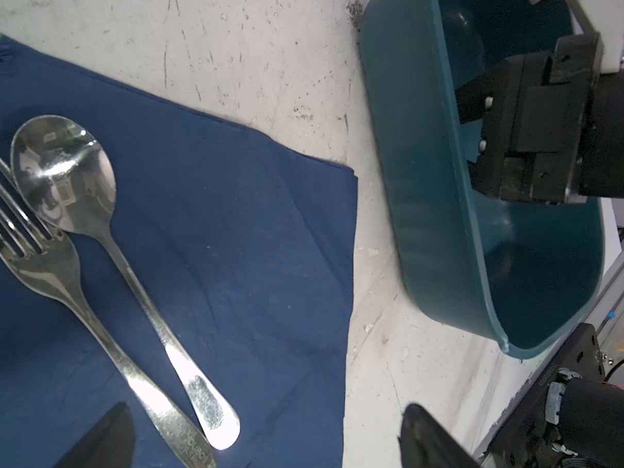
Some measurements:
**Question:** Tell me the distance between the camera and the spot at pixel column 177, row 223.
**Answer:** 16.4cm

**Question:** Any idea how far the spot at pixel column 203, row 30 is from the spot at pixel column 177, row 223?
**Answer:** 9.7cm

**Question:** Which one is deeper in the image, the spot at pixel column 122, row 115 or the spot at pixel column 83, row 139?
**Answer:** the spot at pixel column 122, row 115

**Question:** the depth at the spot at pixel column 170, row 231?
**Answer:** 16.2cm

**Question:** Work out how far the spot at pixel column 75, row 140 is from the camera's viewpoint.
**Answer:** 12.7cm

